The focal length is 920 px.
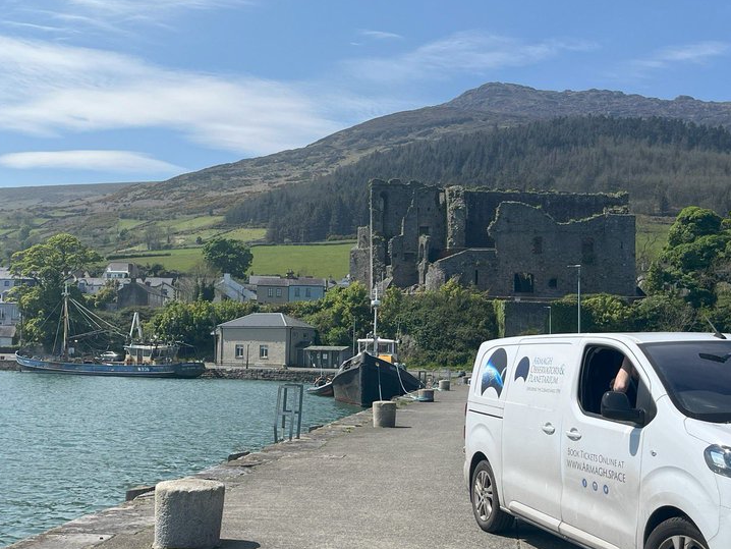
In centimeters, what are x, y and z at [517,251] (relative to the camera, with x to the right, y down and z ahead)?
(1239, -188, 7590)

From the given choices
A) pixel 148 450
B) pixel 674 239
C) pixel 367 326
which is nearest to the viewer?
pixel 148 450

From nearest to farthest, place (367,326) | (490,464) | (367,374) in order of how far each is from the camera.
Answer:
(490,464) < (367,374) < (367,326)

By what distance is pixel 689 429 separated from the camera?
588 centimetres

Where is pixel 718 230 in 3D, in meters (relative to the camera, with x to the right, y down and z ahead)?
(21.31, -2.62, 56.70)

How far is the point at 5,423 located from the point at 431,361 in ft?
115

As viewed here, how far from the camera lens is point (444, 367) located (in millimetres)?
66678

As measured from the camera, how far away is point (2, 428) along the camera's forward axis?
37207mm

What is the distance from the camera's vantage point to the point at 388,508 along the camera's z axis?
35.2ft

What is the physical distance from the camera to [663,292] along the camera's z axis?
5810 centimetres

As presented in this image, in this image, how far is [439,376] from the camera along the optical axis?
5795 centimetres

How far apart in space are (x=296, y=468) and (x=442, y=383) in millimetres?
30163

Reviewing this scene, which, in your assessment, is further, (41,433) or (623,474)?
(41,433)

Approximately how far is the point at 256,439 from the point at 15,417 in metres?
16.7

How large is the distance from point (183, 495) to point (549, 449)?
3.22 meters

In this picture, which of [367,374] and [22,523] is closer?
[22,523]

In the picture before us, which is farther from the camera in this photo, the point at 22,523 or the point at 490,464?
the point at 22,523

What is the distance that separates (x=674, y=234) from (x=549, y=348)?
5359 cm

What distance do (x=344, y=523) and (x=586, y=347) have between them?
371cm

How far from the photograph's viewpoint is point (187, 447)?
98.0ft

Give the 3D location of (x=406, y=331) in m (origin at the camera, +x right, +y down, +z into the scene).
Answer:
(3.12, 4.37, 70.45)

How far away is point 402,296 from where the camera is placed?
7400cm

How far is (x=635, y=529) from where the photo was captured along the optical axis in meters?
6.24
